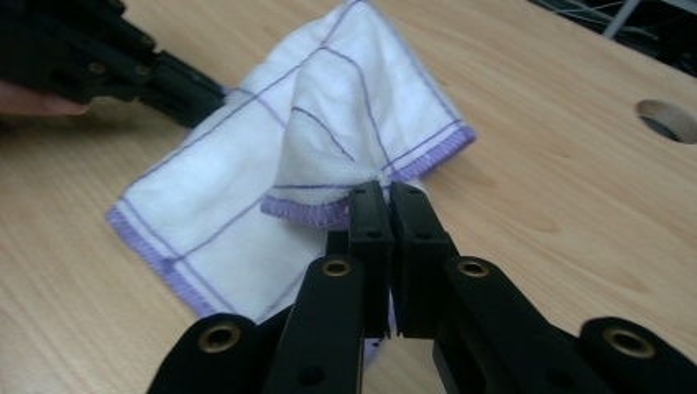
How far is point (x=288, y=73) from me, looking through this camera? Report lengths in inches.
8.1 in.
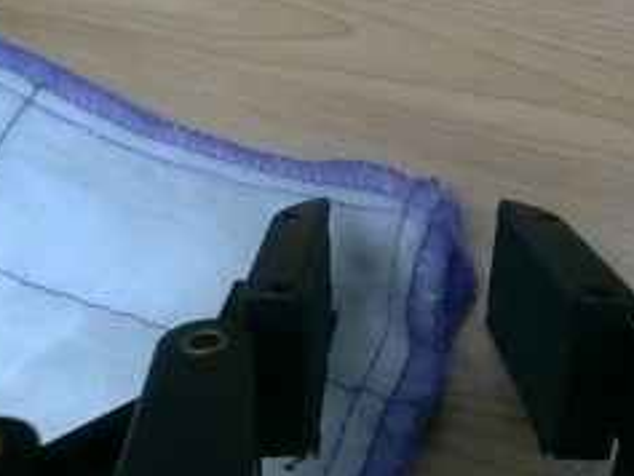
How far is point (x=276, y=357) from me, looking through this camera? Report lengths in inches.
2.9 in.
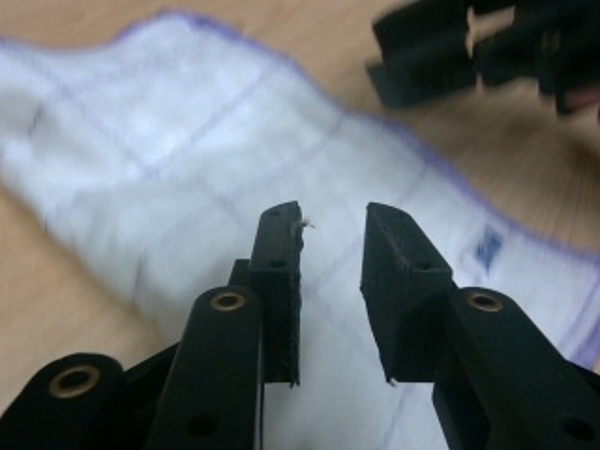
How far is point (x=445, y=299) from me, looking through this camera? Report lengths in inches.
2.9 in.
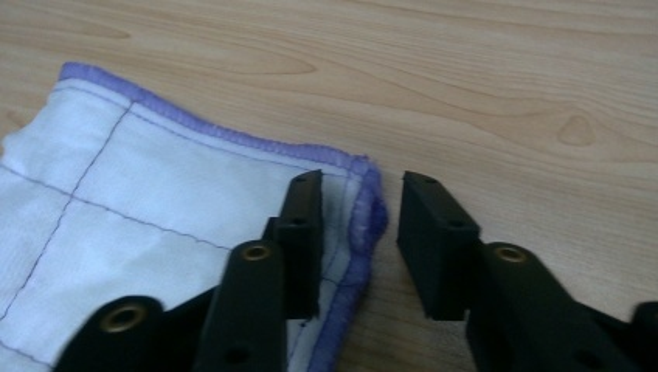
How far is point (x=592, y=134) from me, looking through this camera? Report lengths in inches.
4.9 in.
